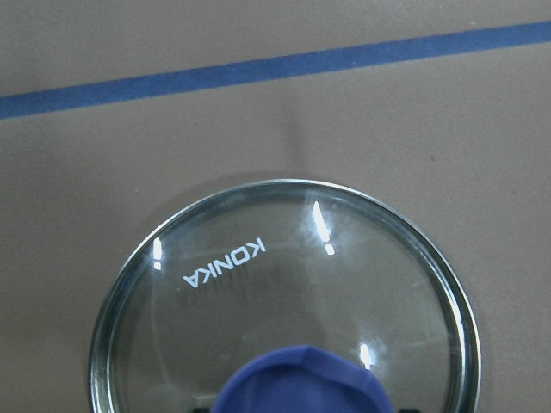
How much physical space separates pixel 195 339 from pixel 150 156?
0.09 m

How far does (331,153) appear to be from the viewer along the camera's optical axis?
0.600ft

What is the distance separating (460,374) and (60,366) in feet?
0.60

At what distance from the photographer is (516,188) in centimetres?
18.7

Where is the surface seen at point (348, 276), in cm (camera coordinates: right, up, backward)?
(3.3, -3.1, -18.2)

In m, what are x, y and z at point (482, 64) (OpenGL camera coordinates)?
(0.096, 0.067, -0.185)

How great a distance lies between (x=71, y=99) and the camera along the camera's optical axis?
0.584 feet

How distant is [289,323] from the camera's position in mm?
182

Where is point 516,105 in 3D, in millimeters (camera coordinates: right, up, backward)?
(112, 48, -186)

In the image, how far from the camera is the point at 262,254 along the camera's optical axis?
0.594ft

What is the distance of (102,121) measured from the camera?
7.04 inches

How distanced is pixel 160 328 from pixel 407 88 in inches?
6.16

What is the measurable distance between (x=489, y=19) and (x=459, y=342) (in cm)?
15.1

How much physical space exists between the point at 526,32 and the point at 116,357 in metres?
0.24

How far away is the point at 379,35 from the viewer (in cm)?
18.3

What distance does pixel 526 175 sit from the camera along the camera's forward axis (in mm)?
187

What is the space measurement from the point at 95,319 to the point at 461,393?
171 mm

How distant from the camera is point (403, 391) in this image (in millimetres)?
184
